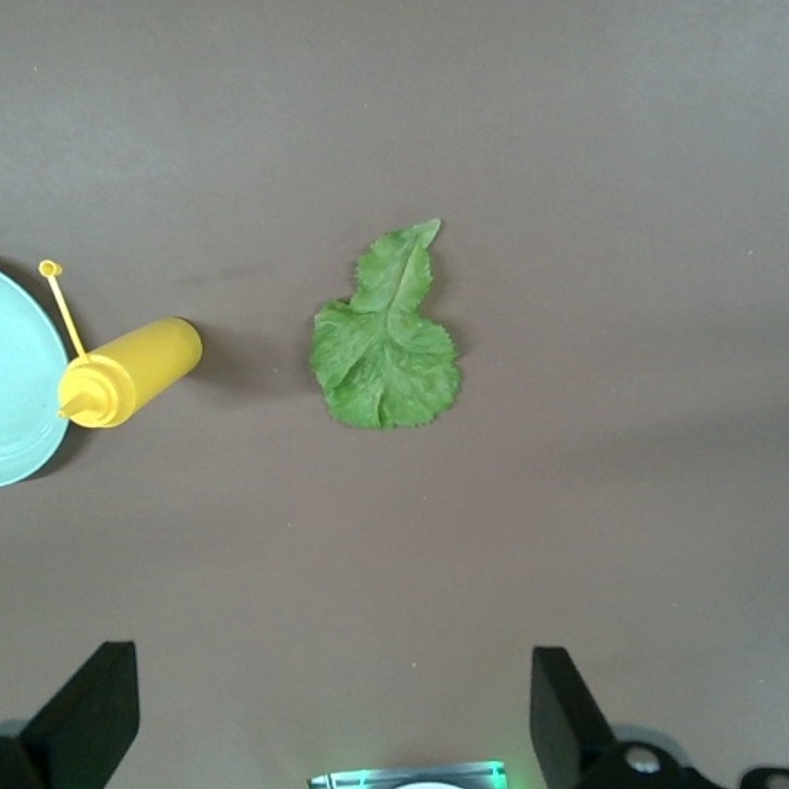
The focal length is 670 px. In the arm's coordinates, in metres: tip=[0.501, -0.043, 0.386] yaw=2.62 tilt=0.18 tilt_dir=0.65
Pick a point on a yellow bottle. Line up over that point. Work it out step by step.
Yellow bottle: at (109, 381)
Going straight down, the gripper lands at: (399, 361)
Error right in the image ≈ -0.168 m
Error up in the image ≈ 0.016 m (measured in the arm's xy plane; from this camera angle, the point appears below the landing spot)
Image right, in the arm's axes = (cos(yaw), sin(yaw)) = (cos(2.62), sin(2.62)) = (-0.867, 0.498)
Image up, in the arm's axes = (-sin(yaw), cos(yaw)) = (-0.498, -0.867)
Move = error right × image right + error up × image up = -0.168 × (-0.867, 0.498) + 0.016 × (-0.498, -0.867) = (0.138, -0.098) m
New position = tip + move = (0.501, -0.043) + (0.138, -0.098) = (0.639, -0.141) m
Distance to move = √(0.138² + (-0.098)²) = 0.169 m
Lined up before moving (within 0.02 m)? 0.169 ≥ 0.02, so no
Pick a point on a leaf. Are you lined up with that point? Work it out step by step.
Leaf: at (383, 359)
Going straight down, the gripper lands at: (399, 361)
Error right in the image ≈ -0.012 m
Error up in the image ≈ 0.003 m
Image right, in the arm's axes = (cos(yaw), sin(yaw)) = (cos(2.62), sin(2.62)) = (-0.867, 0.498)
Image up, in the arm's axes = (-sin(yaw), cos(yaw)) = (-0.498, -0.867)
Move = error right × image right + error up × image up = -0.012 × (-0.867, 0.498) + 0.003 × (-0.498, -0.867) = (0.009, -0.009) m
New position = tip + move = (0.501, -0.043) + (0.009, -0.009) = (0.510, -0.052) m
Distance to move = √(0.009² + (-0.009)²) = 0.013 m
Lined up (within 0.02 m)? 0.013 < 0.02, so yes
